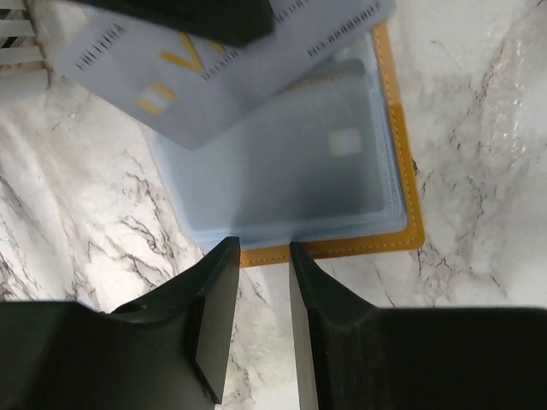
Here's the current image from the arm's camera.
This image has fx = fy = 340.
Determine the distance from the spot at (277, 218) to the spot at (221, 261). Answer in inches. I'd say 1.4 in.
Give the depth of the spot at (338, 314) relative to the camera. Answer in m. The camera is 0.071 m from the spot at (338, 314).
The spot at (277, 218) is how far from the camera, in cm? I'd estimate 14.2 cm.
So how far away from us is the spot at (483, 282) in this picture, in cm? It's about 13.9 cm away.
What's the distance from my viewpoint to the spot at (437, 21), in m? It's 0.103 m away.
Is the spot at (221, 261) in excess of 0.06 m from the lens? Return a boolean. True
